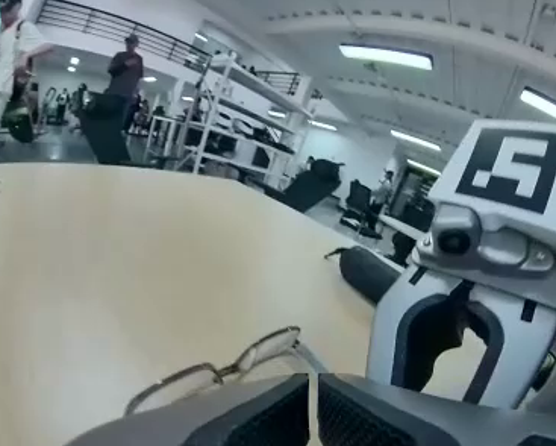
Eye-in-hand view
What's the camera's distance to the surface at column 432, row 255? Reply in plain English.

That's 0.12 metres.

Find the distance between the lenses at column 221, row 369 and the surface at column 202, row 152. Reply in plain English.

Somewhere around 3.25 metres.

how far away is the lenses at column 221, row 369 from the camera in this shot
Reply in plain English.

Estimated at 0.15 metres.

Distance of the surface at column 250, row 85 relative to the surface at column 432, row 255? Reply in plain English.

Somewhere around 3.94 metres.

